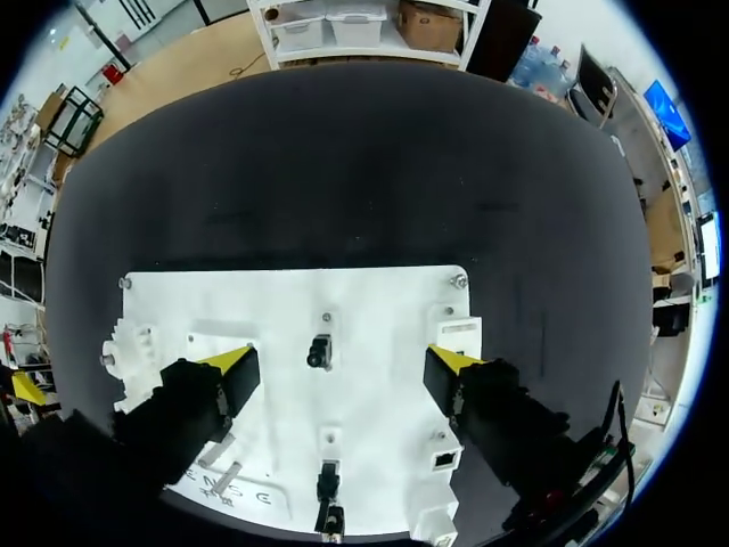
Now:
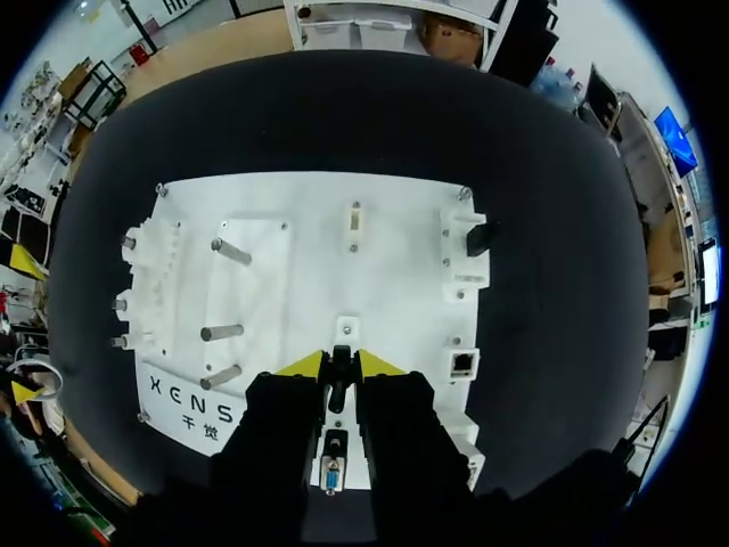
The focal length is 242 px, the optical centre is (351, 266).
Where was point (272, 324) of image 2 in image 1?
[261, 432]
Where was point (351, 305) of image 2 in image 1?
[332, 416]
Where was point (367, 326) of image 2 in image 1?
[349, 433]
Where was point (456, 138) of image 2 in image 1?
[445, 191]
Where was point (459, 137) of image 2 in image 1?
[449, 188]
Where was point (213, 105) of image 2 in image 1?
[164, 167]
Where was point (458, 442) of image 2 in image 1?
[439, 516]
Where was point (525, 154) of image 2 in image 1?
[528, 194]
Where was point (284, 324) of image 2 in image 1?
[272, 430]
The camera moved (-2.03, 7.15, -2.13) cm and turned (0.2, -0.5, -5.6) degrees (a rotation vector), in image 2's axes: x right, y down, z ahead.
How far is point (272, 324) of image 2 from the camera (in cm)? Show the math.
Match in image 1: (261, 432)
Lens distortion: too large to triangulate
Depth ≈ 15.3 cm
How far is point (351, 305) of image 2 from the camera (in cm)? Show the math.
Match in image 1: (332, 416)
Lens distortion: too large to triangulate
Depth ≈ 15.8 cm
